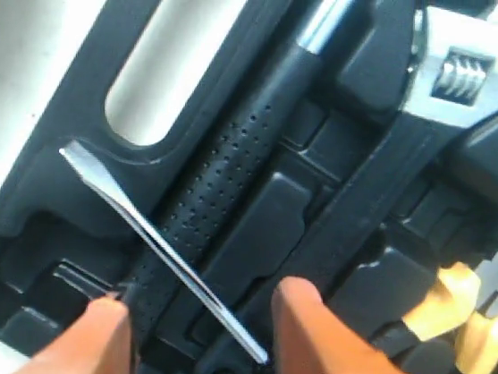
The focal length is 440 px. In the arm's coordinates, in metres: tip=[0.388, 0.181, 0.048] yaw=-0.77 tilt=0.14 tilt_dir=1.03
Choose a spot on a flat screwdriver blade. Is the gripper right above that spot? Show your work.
Flat screwdriver blade: pixel (150, 234)
Going straight down, the gripper lands at: (210, 271)
Error right in the picture: about -0.020 m
Error up in the picture: about 0.014 m
Picture right, in the arm's axes = (cos(yaw), sin(yaw)) = (cos(-0.77), sin(-0.77)) = (0.718, -0.696)
Picture up, in the arm's axes = (-sin(yaw), cos(yaw)) = (0.696, 0.718)
Move = error right * picture right + error up * picture up = -0.020 * (0.718, -0.696) + 0.014 * (0.696, 0.718) = (-0.005, 0.024) m
Target = tip + move = (0.388, 0.181) + (-0.005, 0.024) = (0.383, 0.205) m
Length of the move = sqrt((-0.005)^2 + 0.024^2) = 0.025 m
Lined up (within 0.02 m)? 0.025 >= 0.02, so no
